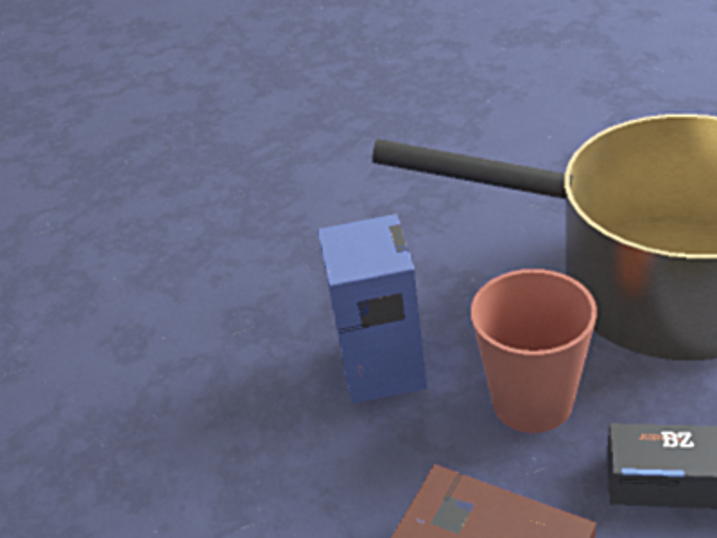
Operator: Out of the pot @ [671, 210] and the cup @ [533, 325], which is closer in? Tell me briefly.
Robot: I'd say the cup.
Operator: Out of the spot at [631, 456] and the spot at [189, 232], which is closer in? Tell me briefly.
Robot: I'd say the spot at [631, 456].
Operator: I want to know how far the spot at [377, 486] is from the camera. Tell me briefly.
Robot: 71.2 centimeters from the camera.
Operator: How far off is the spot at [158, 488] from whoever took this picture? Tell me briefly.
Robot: Maybe 73.7 centimeters.
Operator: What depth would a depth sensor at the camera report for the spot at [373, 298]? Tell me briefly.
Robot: Maybe 70.8 centimeters.
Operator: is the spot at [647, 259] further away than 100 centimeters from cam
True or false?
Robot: False
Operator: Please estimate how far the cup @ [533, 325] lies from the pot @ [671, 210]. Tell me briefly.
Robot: 24.7 centimeters
